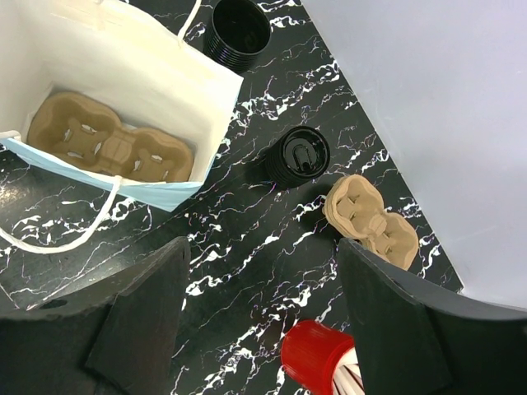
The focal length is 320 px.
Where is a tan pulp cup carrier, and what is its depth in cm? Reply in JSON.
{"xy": [354, 207], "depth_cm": 63.2}
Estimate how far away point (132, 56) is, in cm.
33.6
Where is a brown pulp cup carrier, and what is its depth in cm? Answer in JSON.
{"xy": [74, 127], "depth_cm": 47.9}
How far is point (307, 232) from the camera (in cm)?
61.7
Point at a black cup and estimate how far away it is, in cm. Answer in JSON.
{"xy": [297, 160], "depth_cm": 54.4}
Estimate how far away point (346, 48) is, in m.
0.65
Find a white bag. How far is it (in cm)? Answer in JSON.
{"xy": [104, 51], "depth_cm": 33.7}
